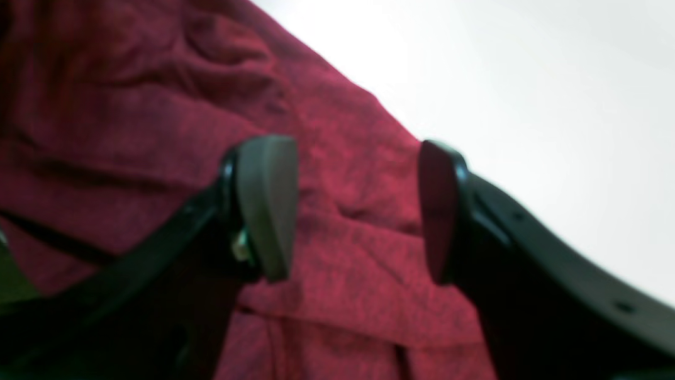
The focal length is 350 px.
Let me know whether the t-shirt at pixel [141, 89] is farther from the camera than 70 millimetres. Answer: yep
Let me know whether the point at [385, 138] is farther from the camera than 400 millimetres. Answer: nope
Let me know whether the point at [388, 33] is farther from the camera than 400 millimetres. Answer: nope
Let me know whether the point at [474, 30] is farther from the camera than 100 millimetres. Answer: yep
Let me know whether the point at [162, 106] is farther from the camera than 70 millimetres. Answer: yep
